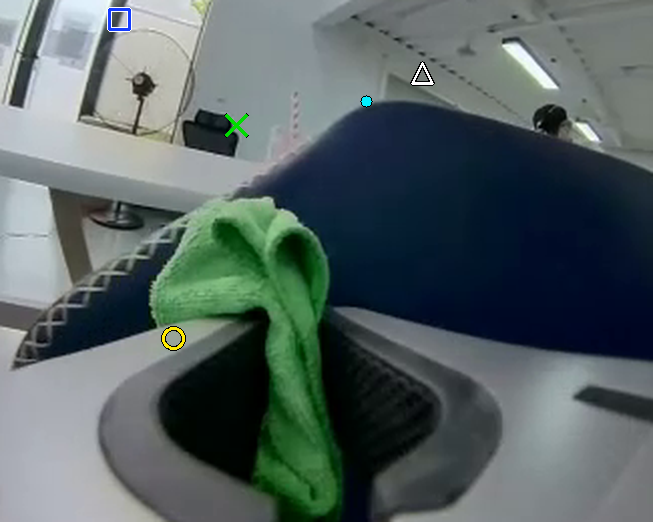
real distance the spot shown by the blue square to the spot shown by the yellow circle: 11.6 ft
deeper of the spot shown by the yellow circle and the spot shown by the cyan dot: The spot shown by the cyan dot
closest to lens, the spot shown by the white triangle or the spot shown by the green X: The spot shown by the green X
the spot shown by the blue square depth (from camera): 6.2 ft
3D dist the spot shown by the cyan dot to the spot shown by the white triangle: 3.7 ft
